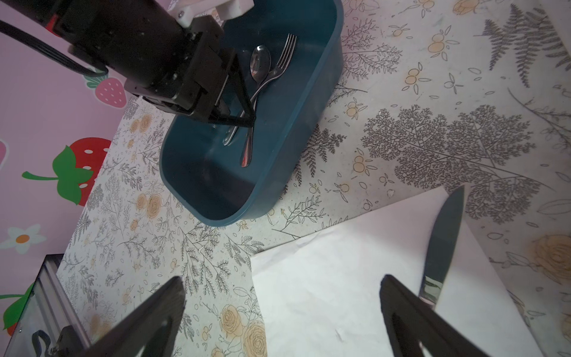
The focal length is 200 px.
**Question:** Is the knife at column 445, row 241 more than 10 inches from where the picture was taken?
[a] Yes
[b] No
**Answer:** b

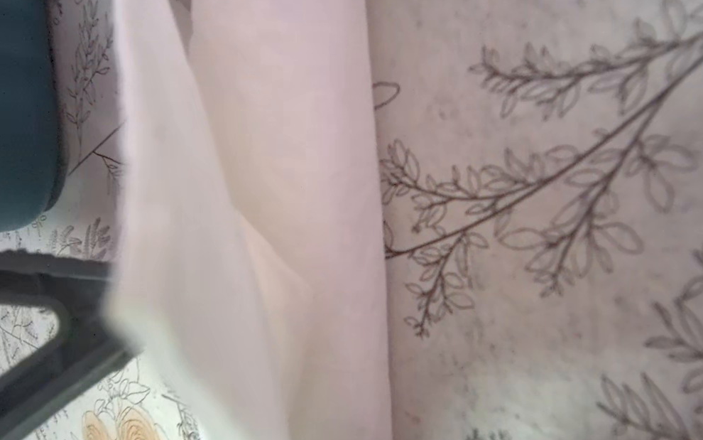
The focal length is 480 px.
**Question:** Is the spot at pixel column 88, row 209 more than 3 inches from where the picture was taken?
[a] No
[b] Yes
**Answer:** b

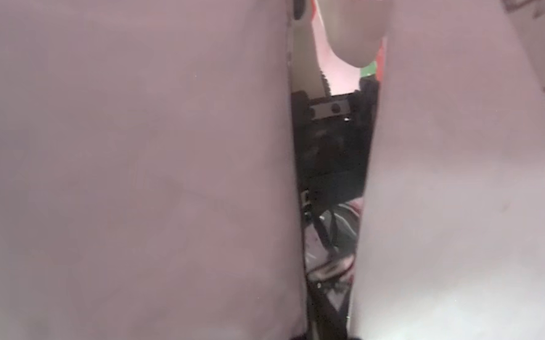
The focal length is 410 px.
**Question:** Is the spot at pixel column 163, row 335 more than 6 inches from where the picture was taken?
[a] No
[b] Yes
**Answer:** a

